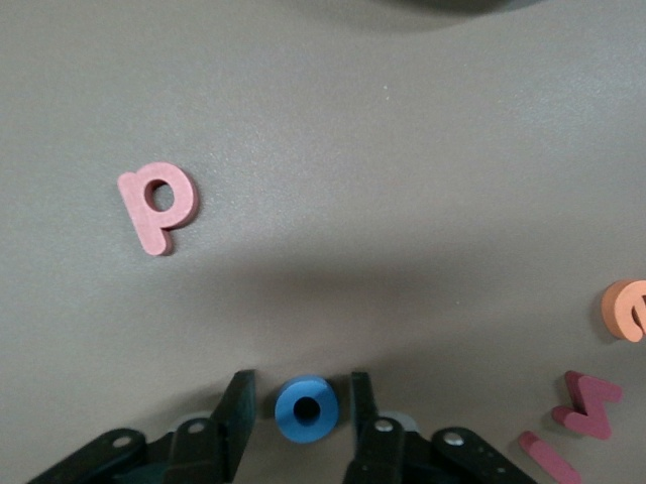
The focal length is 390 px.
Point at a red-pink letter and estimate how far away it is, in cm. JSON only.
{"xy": [151, 222], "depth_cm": 14.2}
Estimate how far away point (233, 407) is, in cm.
13.1
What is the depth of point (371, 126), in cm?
15.8
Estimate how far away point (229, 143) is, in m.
0.15
